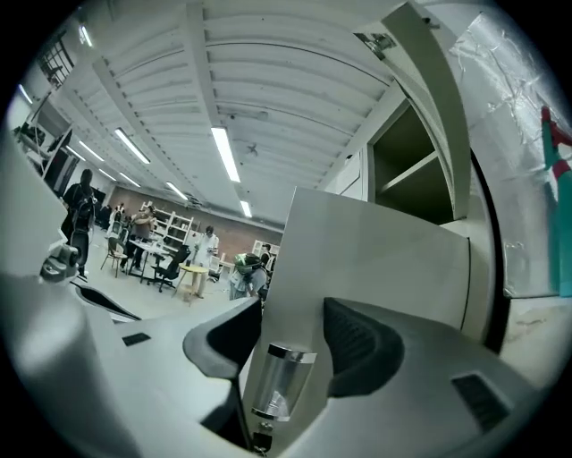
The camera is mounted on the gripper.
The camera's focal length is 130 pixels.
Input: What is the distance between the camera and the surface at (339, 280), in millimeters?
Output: 108 mm
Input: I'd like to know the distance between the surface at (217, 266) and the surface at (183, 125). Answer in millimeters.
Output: 4315 mm
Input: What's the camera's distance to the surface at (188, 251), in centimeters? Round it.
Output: 270 cm
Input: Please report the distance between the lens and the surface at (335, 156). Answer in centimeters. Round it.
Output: 187 cm
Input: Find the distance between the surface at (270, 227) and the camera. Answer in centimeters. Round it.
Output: 477 cm
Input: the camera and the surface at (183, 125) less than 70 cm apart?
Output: no
